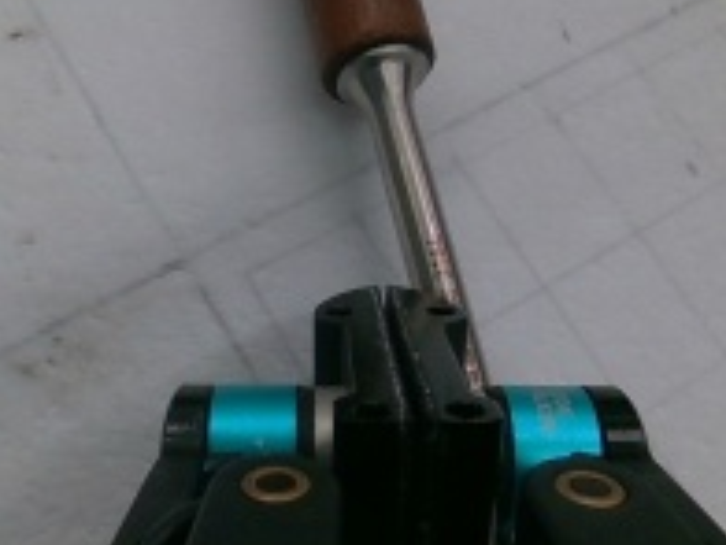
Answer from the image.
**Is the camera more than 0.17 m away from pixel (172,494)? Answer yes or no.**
no

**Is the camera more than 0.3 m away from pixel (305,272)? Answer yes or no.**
no

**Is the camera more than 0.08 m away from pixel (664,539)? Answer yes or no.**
no

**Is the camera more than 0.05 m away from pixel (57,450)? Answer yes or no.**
yes

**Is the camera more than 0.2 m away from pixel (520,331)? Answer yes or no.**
no

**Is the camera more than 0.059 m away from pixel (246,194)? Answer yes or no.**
yes

